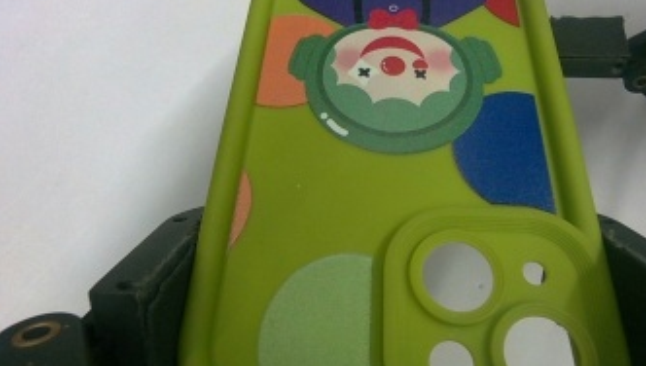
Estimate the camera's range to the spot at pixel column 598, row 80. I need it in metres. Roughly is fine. 0.21
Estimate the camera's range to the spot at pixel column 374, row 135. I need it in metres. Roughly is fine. 0.08
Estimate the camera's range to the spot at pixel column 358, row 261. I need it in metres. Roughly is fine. 0.07
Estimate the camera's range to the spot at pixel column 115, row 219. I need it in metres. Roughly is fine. 0.19
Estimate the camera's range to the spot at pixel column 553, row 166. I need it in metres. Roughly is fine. 0.08
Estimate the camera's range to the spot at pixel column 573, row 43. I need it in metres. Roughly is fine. 0.14
